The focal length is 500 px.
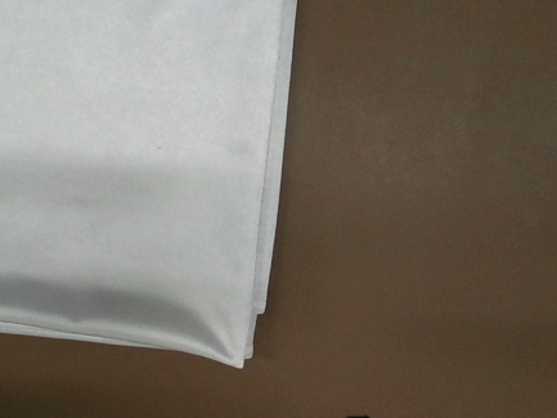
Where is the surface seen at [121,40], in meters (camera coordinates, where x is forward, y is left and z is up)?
(0.362, 0.115, 0.123)

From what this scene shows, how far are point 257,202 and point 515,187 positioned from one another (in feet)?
0.629

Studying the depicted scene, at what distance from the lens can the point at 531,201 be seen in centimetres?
38.9

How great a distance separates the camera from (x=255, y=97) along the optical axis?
14.44 inches

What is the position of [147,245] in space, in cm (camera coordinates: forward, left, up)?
(37.0, 10.0, -2.7)

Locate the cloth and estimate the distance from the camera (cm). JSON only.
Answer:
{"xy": [36, 127], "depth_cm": 36.3}

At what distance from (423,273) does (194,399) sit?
207 mm

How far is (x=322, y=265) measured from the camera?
0.385m

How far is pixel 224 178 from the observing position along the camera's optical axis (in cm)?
37.0

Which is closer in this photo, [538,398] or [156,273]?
[156,273]

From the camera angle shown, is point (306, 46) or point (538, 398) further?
point (538, 398)

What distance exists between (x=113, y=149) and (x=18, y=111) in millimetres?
78

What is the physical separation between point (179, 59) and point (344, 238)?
18.0 centimetres

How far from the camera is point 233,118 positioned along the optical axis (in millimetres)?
368

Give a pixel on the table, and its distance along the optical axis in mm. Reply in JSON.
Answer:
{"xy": [486, 190], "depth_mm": 387}

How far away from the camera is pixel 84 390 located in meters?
0.384

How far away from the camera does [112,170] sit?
0.368m

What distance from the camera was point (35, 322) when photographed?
1.206 ft
